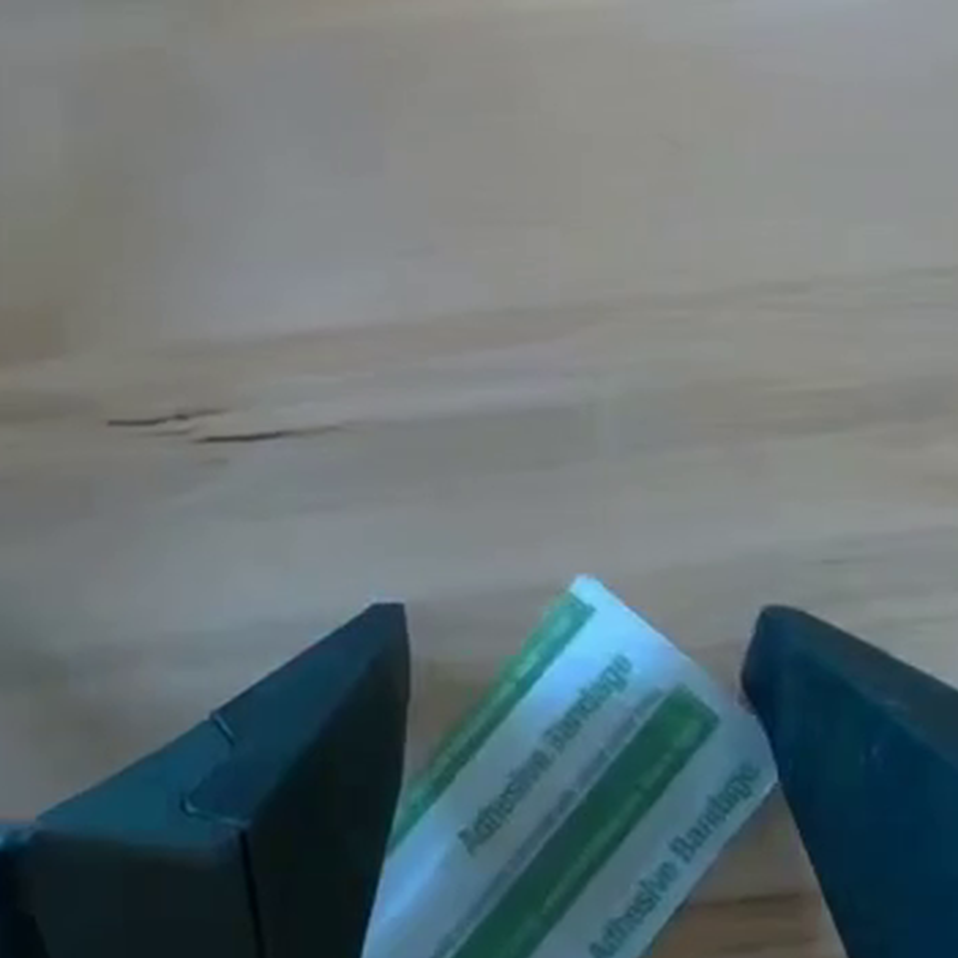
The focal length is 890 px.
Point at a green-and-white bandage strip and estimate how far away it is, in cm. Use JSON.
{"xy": [585, 792], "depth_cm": 10.2}
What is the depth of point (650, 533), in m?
0.11
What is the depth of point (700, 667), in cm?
10.8
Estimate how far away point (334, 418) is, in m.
0.11
